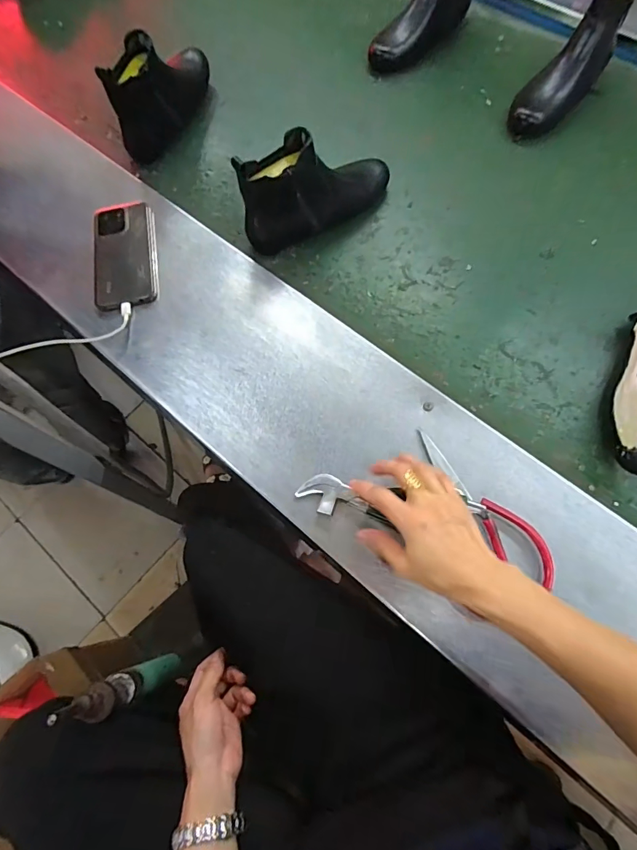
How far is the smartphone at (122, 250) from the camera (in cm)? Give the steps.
Edges: (128, 203), (132, 306)
Real size across the view ≈ 14.4 cm
Apparent size = √((132 - 128)² + (306 - 203)²) = 103 px
Focal length ≈ 430 px
Distance = focal length · real size / apparent size = 430 · 14.4 / 103 = 60.1 cm
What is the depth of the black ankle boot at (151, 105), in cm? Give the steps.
Edges: (205, 55), (123, 144)
Real size across the view ≈ 19.3 cm
Apparent size = √((205 - 123)² + (144 - 55)²) = 121 px
Distance = focal length · real size / apparent size = 430 · 19.3 / 121 = 68.6 cm
